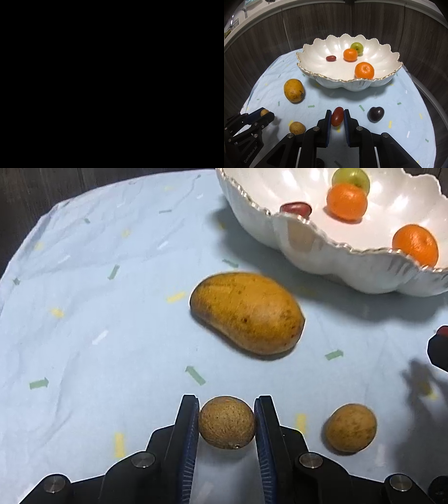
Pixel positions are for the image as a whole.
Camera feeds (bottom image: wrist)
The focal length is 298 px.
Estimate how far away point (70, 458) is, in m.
0.131
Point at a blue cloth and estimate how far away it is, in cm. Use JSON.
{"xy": [85, 339], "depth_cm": 18.4}
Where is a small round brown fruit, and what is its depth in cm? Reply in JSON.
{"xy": [226, 421], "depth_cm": 10.6}
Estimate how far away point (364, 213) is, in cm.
28.1
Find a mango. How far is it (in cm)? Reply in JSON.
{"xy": [246, 311], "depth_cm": 16.6}
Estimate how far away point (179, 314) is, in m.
0.203
